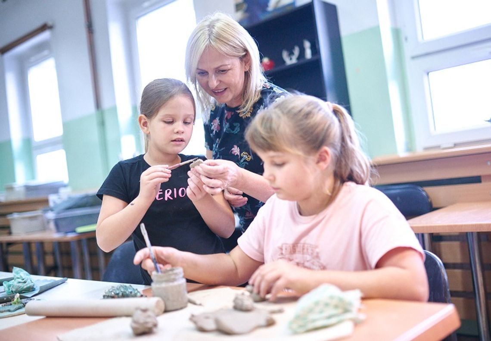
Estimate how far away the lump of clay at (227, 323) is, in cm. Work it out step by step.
Edges: (190, 321), (274, 321)
Actual size ≈ 14.6 cm
Size in the image = 274 − 190 = 84 px
Focal length ≈ 490 px
Depth = focal length × actual size / size in the image = 490 × 14.6 / 84 = 85.2 cm
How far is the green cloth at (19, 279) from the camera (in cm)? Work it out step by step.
Edges: (2, 283), (34, 283)
Actual size ≈ 9.9 cm
Size in the image = 34 − 2 = 32 px
Depth = focal length × actual size / size in the image = 490 × 9.9 / 32 = 151.6 cm
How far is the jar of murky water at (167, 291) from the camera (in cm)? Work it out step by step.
Edges: (170, 267), (170, 311)
Actual size ≈ 9.3 cm
Size in the image = 311 − 267 = 44 px
Depth = focal length × actual size / size in the image = 490 × 9.3 / 44 = 103.6 cm
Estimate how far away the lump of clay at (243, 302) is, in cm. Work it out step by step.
Edges: (232, 303), (254, 303)
Actual size ≈ 4.0 cm
Size in the image = 254 − 232 = 22 px
Depth = focal length × actual size / size in the image = 490 × 4.0 / 22 = 89.1 cm
